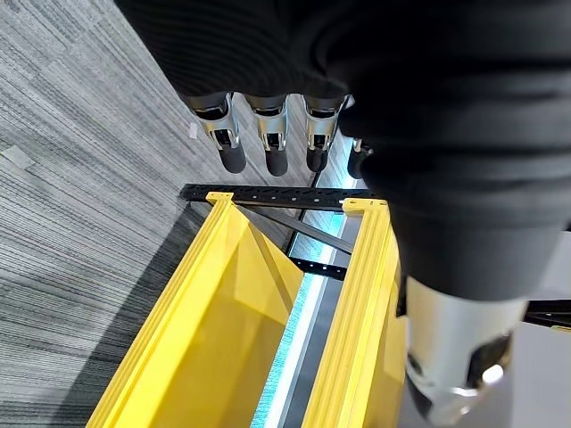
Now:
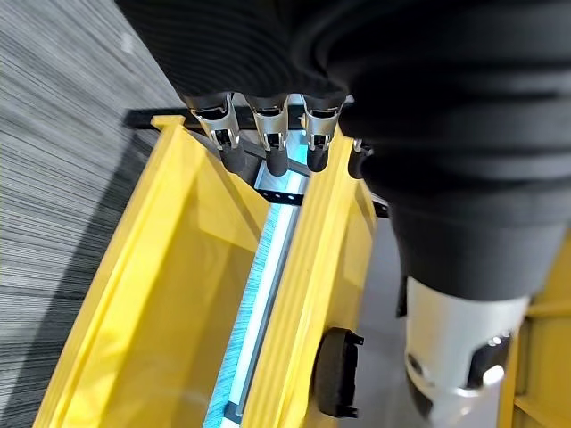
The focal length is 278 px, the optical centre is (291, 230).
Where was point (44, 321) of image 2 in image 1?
[75, 382]
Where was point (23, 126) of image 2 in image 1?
[98, 197]
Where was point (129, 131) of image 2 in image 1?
[185, 202]
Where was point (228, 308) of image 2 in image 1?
[254, 385]
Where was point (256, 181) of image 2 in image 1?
[291, 249]
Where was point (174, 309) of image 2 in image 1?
[201, 383]
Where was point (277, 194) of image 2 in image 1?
[311, 264]
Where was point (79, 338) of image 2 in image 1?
[107, 408]
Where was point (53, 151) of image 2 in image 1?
[118, 219]
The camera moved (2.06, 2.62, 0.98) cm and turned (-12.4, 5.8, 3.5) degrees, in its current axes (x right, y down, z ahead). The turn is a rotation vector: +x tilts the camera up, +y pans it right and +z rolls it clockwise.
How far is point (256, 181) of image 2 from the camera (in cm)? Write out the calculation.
Same point in image 1: (291, 249)
Lens distortion: small
Without the rotation = (291, 249) rotated by (12.4, -5.8, -3.5) degrees = (262, 189)
Shift in y = 189 − 181 = 8 px, too small to triangulate
Depth ≈ 101.3 cm
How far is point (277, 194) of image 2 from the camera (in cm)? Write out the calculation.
Same point in image 1: (311, 264)
Lens distortion: small
Without the rotation = (311, 264) rotated by (12.4, -5.8, -3.5) degrees = (283, 203)
Shift in y = 203 − 194 = 9 px, too small to triangulate
Depth ≈ 89.9 cm
